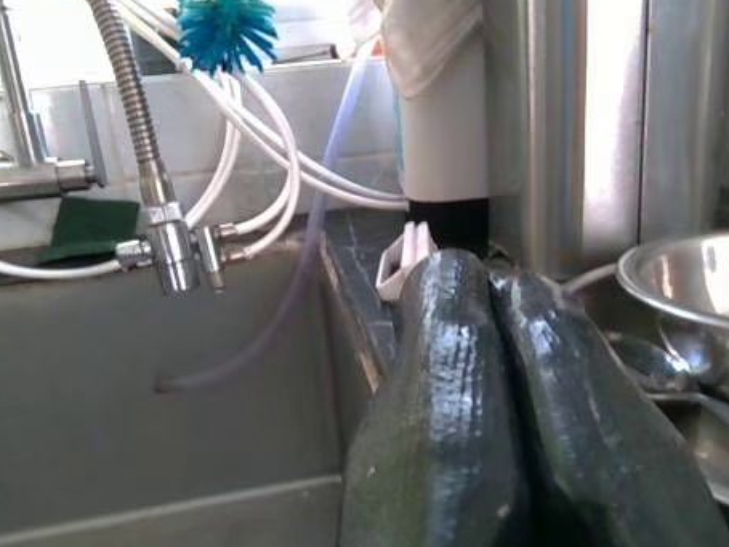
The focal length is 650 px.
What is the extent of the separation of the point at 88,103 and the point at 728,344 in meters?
0.47

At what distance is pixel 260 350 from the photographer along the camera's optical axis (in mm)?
520

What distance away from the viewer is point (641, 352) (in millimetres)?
228

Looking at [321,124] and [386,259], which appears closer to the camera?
[386,259]

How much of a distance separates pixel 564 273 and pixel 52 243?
39.2 centimetres

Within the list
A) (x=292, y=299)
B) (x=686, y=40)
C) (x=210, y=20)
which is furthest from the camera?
(x=292, y=299)

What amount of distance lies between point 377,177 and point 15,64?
275 millimetres

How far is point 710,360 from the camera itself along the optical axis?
21.0cm

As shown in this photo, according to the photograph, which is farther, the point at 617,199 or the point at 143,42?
the point at 143,42

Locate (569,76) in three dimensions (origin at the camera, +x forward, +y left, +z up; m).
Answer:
(0.304, -0.099, 0.095)

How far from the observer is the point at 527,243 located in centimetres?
34.0

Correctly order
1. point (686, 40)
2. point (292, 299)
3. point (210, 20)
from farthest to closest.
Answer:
point (292, 299) → point (210, 20) → point (686, 40)

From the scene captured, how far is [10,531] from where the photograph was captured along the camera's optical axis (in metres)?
0.54

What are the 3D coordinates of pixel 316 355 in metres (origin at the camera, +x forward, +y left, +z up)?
(0.527, 0.039, -0.065)

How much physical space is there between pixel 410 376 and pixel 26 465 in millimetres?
552

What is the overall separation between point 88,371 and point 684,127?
445mm

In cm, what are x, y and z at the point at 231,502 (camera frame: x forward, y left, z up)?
(55.8, 11.3, -19.5)

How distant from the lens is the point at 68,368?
50.5 cm

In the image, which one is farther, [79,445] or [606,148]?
[79,445]

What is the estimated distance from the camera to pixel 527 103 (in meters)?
0.32

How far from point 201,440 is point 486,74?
36.7 cm

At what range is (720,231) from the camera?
0.28 m

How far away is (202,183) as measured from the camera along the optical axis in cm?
53.3
